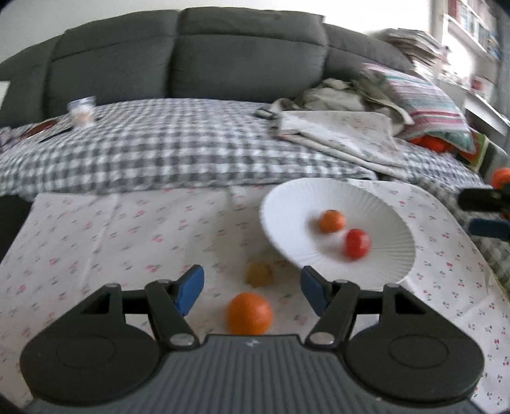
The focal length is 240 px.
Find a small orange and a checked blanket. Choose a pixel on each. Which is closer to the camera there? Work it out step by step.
Small orange: at (332, 221), depth ≈ 30.7 cm
Checked blanket: at (159, 146), depth ≈ 38.3 cm
Compare the depths: 30.7 < 38.3
Closer: small orange
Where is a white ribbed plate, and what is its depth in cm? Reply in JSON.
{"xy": [287, 204], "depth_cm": 32.3}
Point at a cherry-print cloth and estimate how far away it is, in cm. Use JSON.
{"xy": [112, 236], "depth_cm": 28.5}
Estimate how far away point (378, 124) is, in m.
0.530
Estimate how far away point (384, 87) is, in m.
0.587
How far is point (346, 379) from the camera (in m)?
0.043
